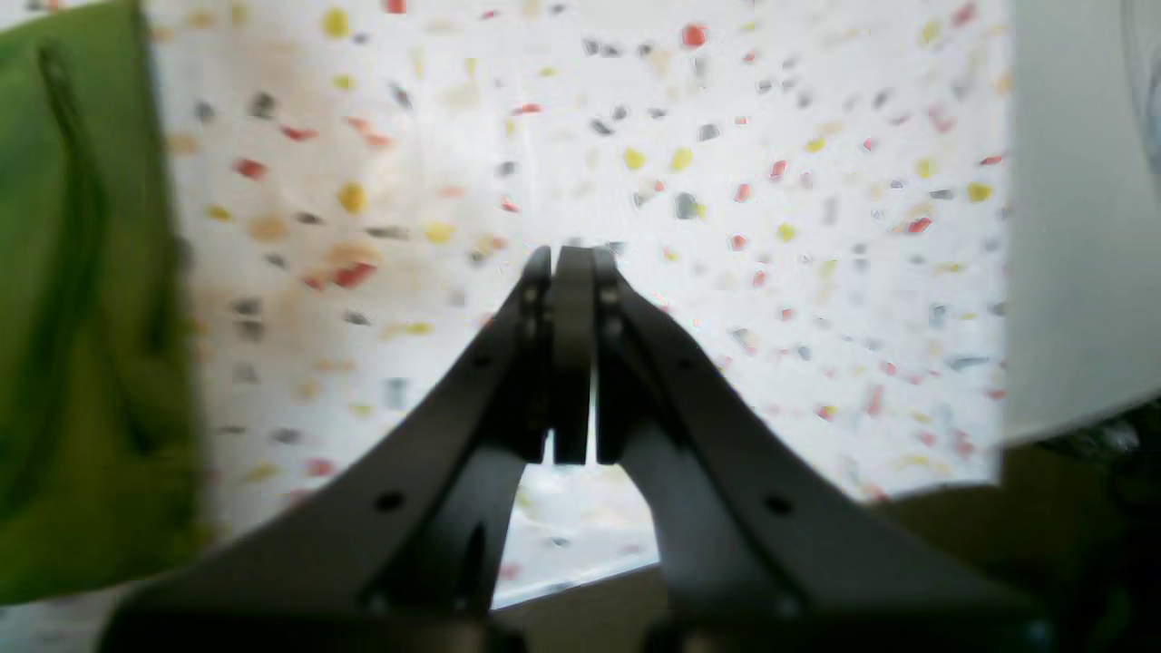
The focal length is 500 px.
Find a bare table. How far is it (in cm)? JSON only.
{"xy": [726, 226], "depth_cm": 25.9}
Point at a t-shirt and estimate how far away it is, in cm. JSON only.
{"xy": [73, 365], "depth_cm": 18.2}
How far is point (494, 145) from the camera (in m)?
0.23
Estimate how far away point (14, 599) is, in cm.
18.4
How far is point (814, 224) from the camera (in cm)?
27.3
